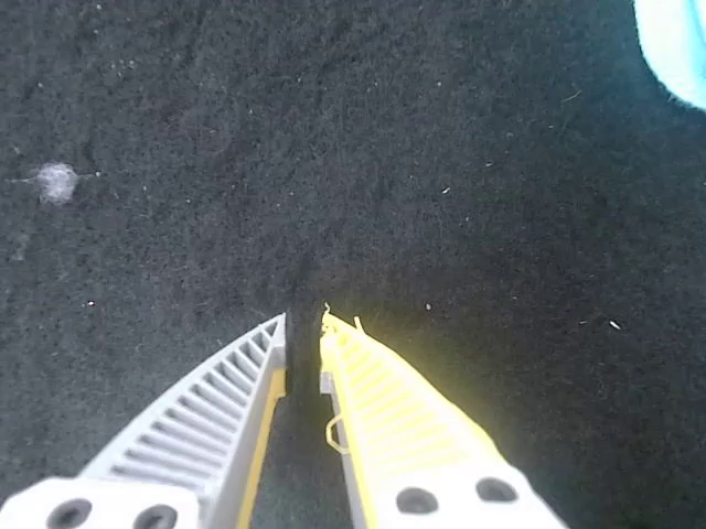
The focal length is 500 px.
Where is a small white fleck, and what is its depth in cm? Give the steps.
Location: (55, 180)
Opposite edges: (57, 163), (57, 203)
Size in pixels = 203 - 163 = 40 px
Real size ≈ 1.1 cm
Depth = focal length * real size / size in pixels = 500 * 1.1 / 40 = 13.8 cm
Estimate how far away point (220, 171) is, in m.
0.141
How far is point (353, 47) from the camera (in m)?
0.142
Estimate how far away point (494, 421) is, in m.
0.135
